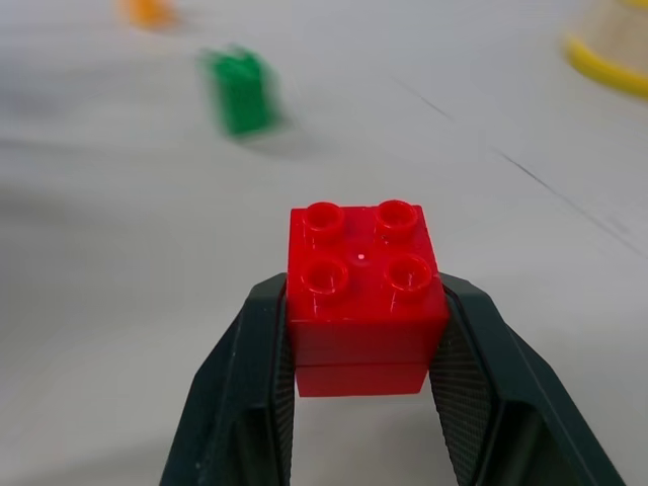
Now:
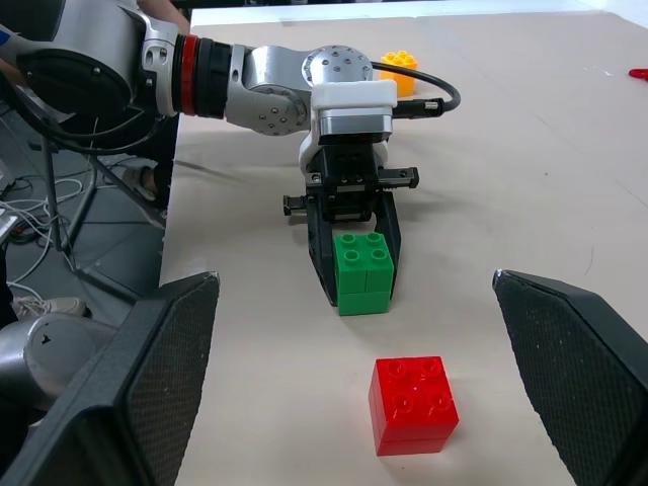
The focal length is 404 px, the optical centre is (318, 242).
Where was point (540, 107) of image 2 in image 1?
[318, 15]
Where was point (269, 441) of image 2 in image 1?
out of view
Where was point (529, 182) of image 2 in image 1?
[284, 93]
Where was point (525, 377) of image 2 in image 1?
on the gripper
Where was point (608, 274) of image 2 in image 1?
[358, 183]
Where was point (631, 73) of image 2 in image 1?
out of view
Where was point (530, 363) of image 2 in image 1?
on the gripper
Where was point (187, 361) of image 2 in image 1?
on the gripper
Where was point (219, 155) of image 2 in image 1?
out of view
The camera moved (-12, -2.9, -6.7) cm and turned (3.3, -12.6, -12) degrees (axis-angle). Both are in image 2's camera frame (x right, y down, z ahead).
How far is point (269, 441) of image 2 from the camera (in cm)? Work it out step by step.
Same point in image 1: out of view, so can't triangulate
Estimated depth ≈ 18.5 cm
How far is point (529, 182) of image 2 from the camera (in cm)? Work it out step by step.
Same point in image 1: (284, 93)
Lens distortion: small
With the camera's turn undone = (284, 93) rotated by (-3.3, 12.6, 12) degrees = (402, 122)
Parallax in x = 402 − 529 = -127 px
Pixels from centre = 402 − 318 = 84 px
Depth = (focal length × move right − pixels from centre × move ahead) ÷ parallax = (404 × (-12) − 84 × (-6.7)) ÷ (-127) = (-4848 − (-562.8)) ÷ (-127) = -4285.2 ÷ (-127) = 33.7 cm
